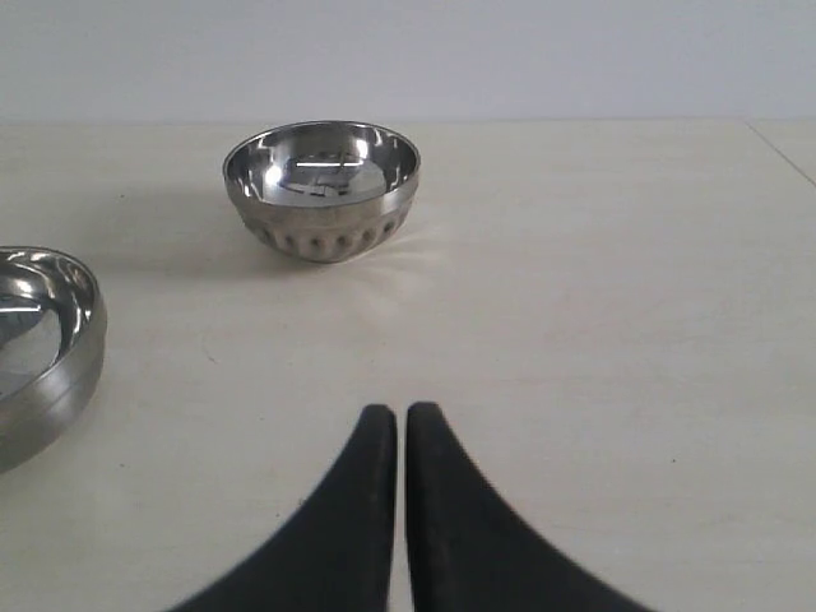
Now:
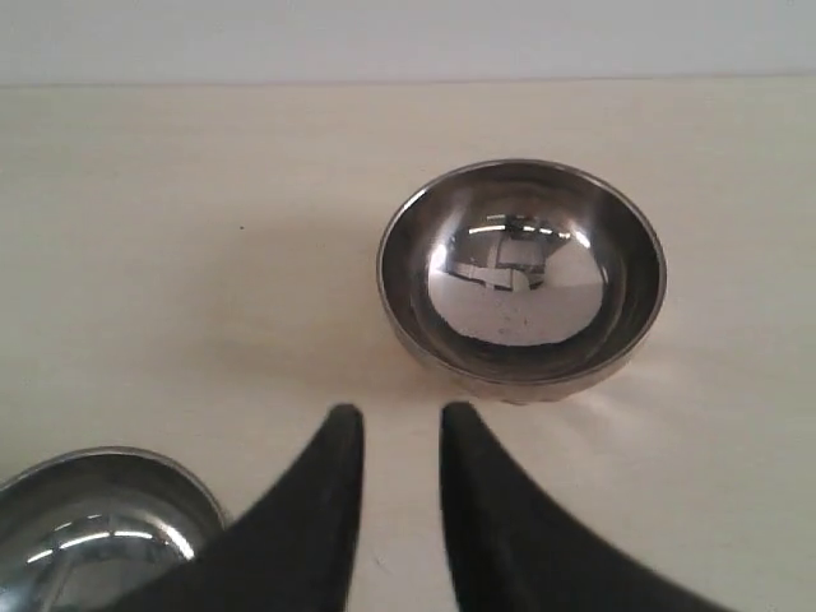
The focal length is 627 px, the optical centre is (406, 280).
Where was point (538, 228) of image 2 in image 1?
[342, 163]
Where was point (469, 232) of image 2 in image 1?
[296, 165]
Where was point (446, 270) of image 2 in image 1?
[279, 184]
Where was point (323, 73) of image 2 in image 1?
[199, 122]
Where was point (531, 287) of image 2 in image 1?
[339, 194]
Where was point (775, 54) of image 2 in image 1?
[517, 110]
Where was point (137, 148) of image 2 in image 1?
[38, 163]
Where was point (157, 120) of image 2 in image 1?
[58, 149]
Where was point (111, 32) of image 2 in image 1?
[29, 84]
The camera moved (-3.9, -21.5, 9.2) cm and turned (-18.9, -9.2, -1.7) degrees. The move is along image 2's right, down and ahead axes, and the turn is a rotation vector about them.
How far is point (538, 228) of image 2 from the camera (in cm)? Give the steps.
Match in image 1: (342, 163)
Lens distortion: small
Without the rotation = (342, 163) rotated by (18.9, 9.2, 1.7) degrees = (449, -74)
Shift in y = -74 - 228 = -302 px
Pixels from centre = -74 - 280 = -354 px
Depth = (focal length × move down - pixels from centre × move ahead) / shift = (627 × (-21.5) - (-354) × 9.2) / (-302) = (-13480.5 - (-3256.8)) / (-302) = -10223.7 / (-302) = 33.9 cm
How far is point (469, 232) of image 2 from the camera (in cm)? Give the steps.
Match in image 1: (296, 165)
Lens distortion: small
Without the rotation = (296, 165) rotated by (18.9, 9.2, 1.7) degrees = (398, -70)
Shift in y = -70 - 232 = -302 px
Pixels from centre = -70 - 280 = -350 px
Depth = (focal length × move down - pixels from centre × move ahead) / shift = (627 × (-21.5) - (-350) × 9.2) / (-302) = (-13480.5 - (-3220)) / (-302) = -10260.5 / (-302) = 34.0 cm
